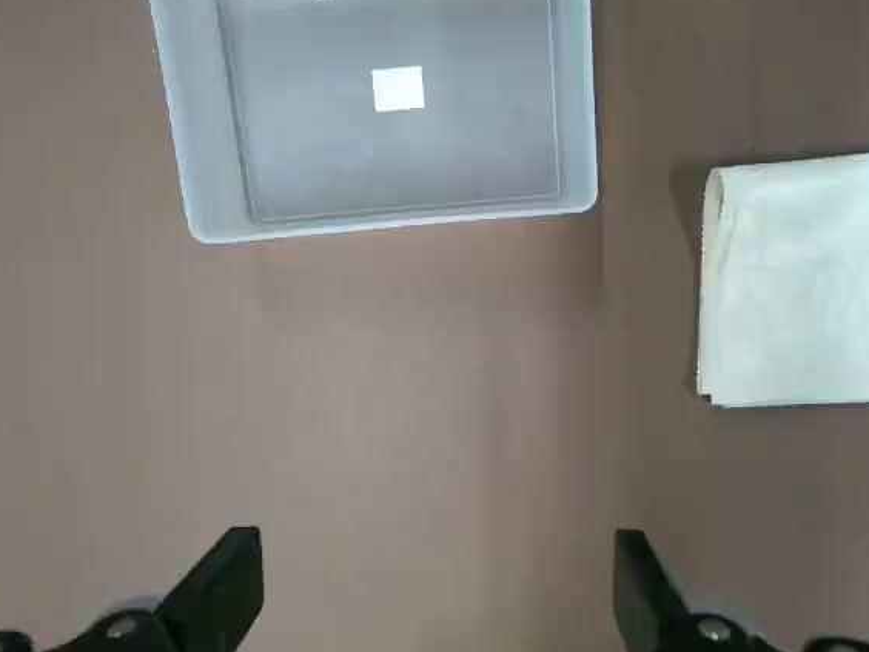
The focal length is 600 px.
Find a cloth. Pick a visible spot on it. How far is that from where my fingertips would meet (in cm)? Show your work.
Where the fingertips would meet: at (442, 538), depth ≈ 15.6 cm
Cloth: at (832, 258), depth ≈ 55.2 cm
Ahead = object depth − fingertip depth = 55.2 − 15.6 = 39.6 cm
Right of the fingertips ≈ 34.2 cm
Down from the fingertips ≈ -13.1 cm
Distance = √(ahead² + right² + down²) = √(39.6² + 34.2² + (-13.1)²) = 53.9 cm
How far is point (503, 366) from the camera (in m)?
0.591
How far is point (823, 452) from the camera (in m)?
0.606
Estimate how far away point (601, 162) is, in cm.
55.5
